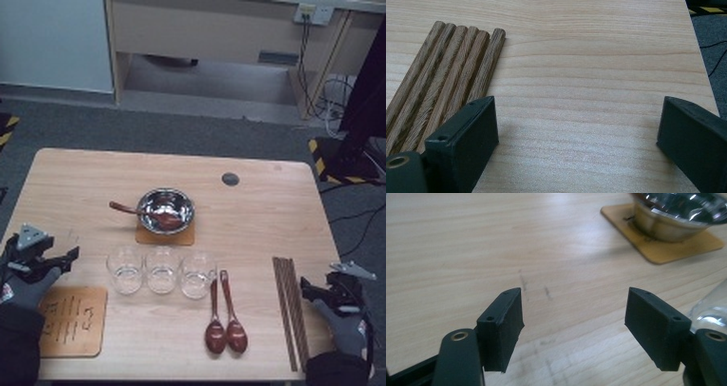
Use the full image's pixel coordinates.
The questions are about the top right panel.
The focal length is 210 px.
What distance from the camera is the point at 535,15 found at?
14.4 centimetres

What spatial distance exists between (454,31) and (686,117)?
0.132m

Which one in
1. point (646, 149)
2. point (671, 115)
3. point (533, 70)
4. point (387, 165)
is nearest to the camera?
point (387, 165)

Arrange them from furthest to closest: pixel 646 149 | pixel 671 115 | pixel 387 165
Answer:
1. pixel 646 149
2. pixel 671 115
3. pixel 387 165

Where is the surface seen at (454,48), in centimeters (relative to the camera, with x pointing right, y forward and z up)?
(-6.0, 12.2, 2.9)

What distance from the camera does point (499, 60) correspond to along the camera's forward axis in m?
0.126

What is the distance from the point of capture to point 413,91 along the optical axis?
0.110m

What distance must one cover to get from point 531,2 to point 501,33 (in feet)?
0.134

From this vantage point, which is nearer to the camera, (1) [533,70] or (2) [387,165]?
(2) [387,165]

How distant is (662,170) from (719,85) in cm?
90.6

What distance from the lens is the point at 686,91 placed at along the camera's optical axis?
0.374 feet

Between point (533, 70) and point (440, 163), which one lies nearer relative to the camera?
point (440, 163)

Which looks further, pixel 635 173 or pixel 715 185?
pixel 635 173

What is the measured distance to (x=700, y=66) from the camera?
0.399ft

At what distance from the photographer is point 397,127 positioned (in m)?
0.101

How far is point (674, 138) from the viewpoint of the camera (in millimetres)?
77

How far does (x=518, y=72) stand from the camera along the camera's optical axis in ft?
0.399

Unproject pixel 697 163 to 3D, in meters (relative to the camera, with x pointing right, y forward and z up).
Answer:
(0.047, 0.067, -0.022)

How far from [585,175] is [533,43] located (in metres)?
0.084

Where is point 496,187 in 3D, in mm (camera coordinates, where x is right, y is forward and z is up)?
(-27, 93, -40)

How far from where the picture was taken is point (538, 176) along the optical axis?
9.5cm

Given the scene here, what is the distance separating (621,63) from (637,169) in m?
0.061

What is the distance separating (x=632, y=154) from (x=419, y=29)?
15.4 cm
